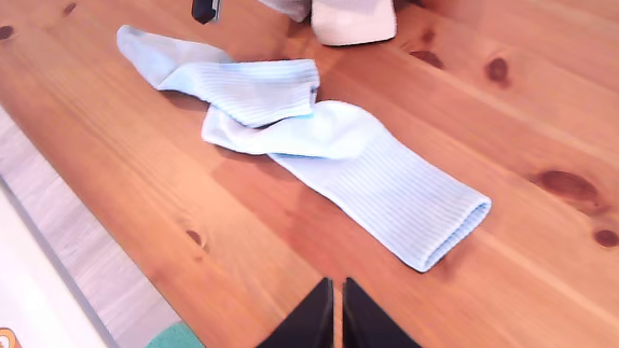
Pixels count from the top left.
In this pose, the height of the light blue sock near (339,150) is 3.5 centimetres.
